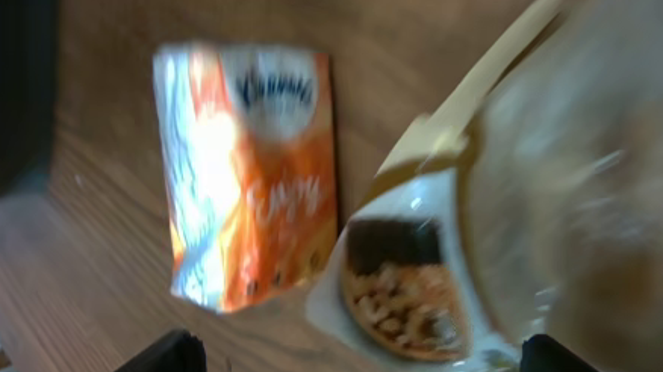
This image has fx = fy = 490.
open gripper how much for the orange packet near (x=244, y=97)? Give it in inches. about 2.0 inches
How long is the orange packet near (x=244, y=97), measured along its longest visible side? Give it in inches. about 2.9 inches
